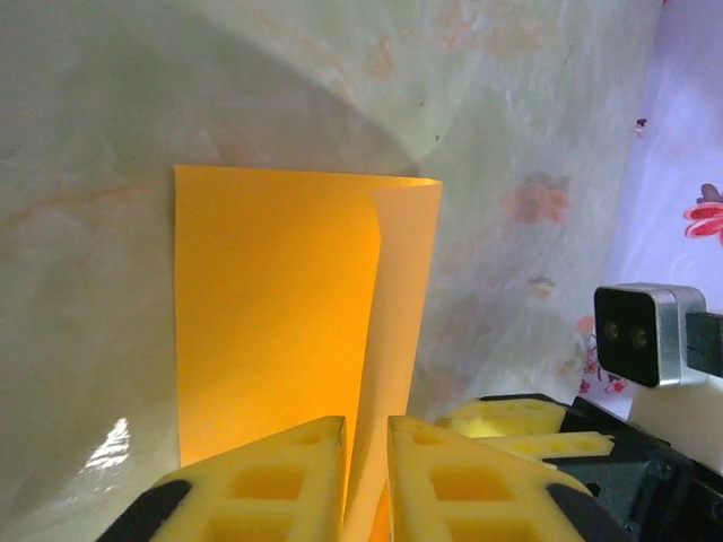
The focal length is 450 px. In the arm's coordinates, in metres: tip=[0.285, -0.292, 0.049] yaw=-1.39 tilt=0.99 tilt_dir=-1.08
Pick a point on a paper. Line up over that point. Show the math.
Paper: pixel (271, 305)
Where the gripper would land: (256, 365)
Gap right in the picture ≈ 0.006 m
Gap up in the picture ≈ 0.015 m
Picture right, in the arm's axes = (cos(yaw), sin(yaw)) = (cos(-1.39), sin(-1.39)) = (0.180, -0.984)
Picture up, in the arm's axes = (-sin(yaw), cos(yaw)) = (0.984, 0.180)
Move = gap right * picture right + gap up * picture up = 0.006 * (0.180, -0.984) + 0.015 * (0.984, 0.180) = (0.016, -0.003) m
New position = tip + move = (0.285, -0.292) + (0.016, -0.003) = (0.301, -0.295) m
Length of the move = sqrt(0.016^2 + (-0.003)^2) = 0.016 m
Lined up before the move (within 0.02 m)? 0.016 < 0.02, so yes
